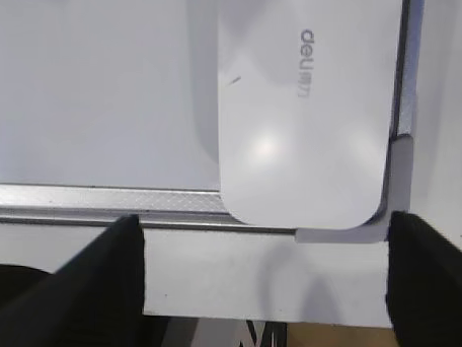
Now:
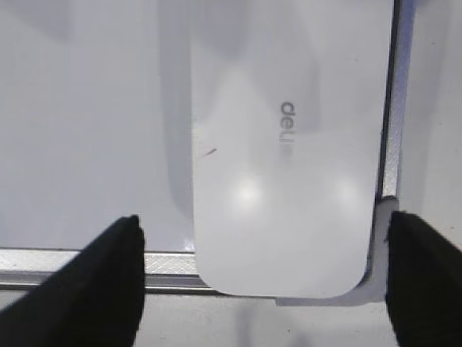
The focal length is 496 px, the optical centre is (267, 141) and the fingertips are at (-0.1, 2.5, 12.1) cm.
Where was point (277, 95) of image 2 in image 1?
[298, 25]
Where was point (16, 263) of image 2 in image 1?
[51, 199]
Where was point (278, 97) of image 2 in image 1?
[298, 27]
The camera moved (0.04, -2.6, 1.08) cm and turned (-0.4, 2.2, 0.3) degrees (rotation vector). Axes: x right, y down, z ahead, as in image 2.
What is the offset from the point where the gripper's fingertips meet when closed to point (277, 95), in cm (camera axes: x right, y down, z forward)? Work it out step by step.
In image 1: (298, 25)
Lens distortion: small
With the camera's turn undone = (298, 25) rotated by (0.4, -2.2, -0.3) degrees = (278, 21)
Shift in y = 21 - 95 = -74 px
Pixels from centre = 21 - 141 = -120 px
Depth = (focal length * move down - pixels from centre * move ahead) / shift = (496 * (-2.6) - (-120) * 1.08) / (-74) = (-1289.6 - (-129.6)) / (-74) = -1160 / (-74) = 15.7 cm
Right of the camera = (x - centre x) * depth / focal length = (277 - 267) * 15.7 / 496 = 0.3 cm
Down from the camera = (y - centre y) * depth / focal length = (95 - 141) * 15.7 / 496 = -1.5 cm
Offset = (right, down, depth) - fingertips = (0.3, -1.5, 15.7) - (-0.1, 2.5, 12.1) = (0.4, -4.0, 3.6) cm
Between the fingers? no
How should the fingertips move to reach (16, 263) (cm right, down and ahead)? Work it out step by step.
In image 1: (51, 199)
Lens distortion: small
With the camera's turn undone = (51, 199) rotated by (0.4, -2.2, -0.3) degrees = (28, 198)
Shift in y = 198 - 263 = -65 px
Pixels from centre = 198 - 141 = 57 px
Depth = (focal length * move down - pixels from centre * move ahead) / shift = (496 * (-2.6) - 57 * 1.08) / (-65) = (-1289.6 - 61.56) / (-65) = -1351.16 / (-65) = 20.8 cm
Right of the camera ~ -10.4 cm
Down from the camera ~ 5.0 cm
Offset = (right, down, depth) - fingertips = (-10.4, 5.0, 20.8) - (-0.1, 2.5, 12.1) = (-10.3, 2.5, 8.7) cm
Between the fingers? no
